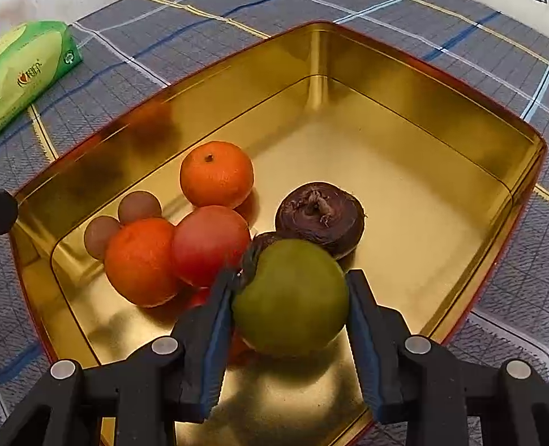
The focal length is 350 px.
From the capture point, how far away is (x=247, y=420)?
0.427 feet

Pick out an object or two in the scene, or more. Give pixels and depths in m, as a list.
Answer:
- gold tin [404,89]: 0.202 m
- tissue pack [20,75]: 0.242 m
- green fruit [291,304]: 0.098 m

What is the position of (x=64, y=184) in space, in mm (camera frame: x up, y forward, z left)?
(18, 162, 113)

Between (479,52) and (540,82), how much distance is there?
7.2cm

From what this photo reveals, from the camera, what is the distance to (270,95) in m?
0.235

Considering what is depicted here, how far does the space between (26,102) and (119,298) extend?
24.6 cm

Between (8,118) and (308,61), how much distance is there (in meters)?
0.283

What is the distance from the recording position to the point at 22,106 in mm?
263

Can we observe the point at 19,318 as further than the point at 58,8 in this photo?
No

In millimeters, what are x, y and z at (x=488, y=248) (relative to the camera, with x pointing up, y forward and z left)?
(-16, 163, -116)

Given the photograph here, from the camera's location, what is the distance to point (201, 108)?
201 mm

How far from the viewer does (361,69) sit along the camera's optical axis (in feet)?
0.714

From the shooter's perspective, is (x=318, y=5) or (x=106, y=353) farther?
(x=318, y=5)

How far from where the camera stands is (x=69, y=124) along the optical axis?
243 millimetres

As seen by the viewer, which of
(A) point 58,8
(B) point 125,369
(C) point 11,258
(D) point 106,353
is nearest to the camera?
(B) point 125,369

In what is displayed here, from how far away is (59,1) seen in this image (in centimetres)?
68.5

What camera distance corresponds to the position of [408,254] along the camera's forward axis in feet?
0.551

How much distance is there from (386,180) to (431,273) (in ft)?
0.201
